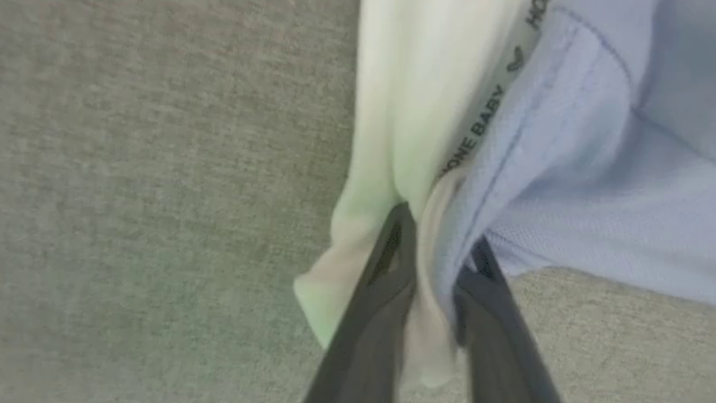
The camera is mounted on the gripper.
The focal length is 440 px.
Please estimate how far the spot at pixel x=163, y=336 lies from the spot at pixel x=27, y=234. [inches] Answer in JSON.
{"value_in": 1.5}
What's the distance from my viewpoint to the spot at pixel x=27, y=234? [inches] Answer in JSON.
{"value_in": 4.3}
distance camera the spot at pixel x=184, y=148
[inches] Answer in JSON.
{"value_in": 4.1}
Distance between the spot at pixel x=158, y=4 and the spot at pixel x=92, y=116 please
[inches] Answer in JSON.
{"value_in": 1.1}
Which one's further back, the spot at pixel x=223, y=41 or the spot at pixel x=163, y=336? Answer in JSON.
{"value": "spot at pixel x=163, y=336"}
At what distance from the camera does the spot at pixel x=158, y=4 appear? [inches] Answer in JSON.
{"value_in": 3.7}
